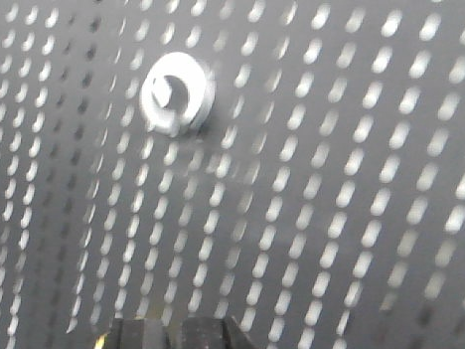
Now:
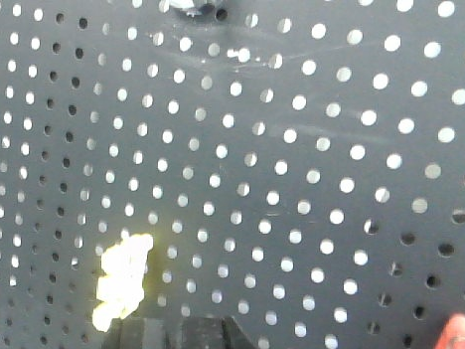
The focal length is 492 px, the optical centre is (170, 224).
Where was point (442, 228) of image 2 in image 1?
[405, 330]
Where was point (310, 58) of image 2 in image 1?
[279, 177]
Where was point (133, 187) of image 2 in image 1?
[123, 282]
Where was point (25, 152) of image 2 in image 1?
[22, 246]
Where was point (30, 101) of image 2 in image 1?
[28, 201]
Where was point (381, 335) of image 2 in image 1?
out of view
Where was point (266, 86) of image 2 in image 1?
[242, 197]
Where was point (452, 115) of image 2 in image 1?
[406, 231]
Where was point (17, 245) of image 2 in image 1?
[11, 332]
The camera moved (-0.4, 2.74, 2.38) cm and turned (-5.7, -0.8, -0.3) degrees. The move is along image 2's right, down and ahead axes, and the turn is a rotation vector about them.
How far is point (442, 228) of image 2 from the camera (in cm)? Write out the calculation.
In image 1: (405, 330)
Lens distortion: small
Corrected for the turn = (405, 330) rotated by (5.7, 0.8, 0.3) degrees = (409, 281)
Parallax in y = 281 − 228 = 53 px
Pixels from centre = 281 − 224 = 57 px
Depth = (focal length × move down − pixels from centre × move ahead) / parallax = (492 × 2.74 − 57 × 2.38) / 53 = (1348.08 − 135.66) / 53 = 1212.42 / 53 = 22.9 cm
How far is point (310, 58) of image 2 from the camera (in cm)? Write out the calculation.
In image 1: (279, 177)
Lens distortion: small
Corrected for the turn = (279, 177) rotated by (5.7, 0.8, 0.3) degrees = (288, 127)
Parallax in y = 127 − 58 = 69 px
Pixels from centre = 127 − 224 = -97 px
Depth = (focal length × move down − pixels from centre × move ahead) / parallax = (492 × 2.74 − (-97) × 2.38) / 69 = (1348.08 − (-230.86)) / 69 = 1578.94 / 69 = 22.9 cm
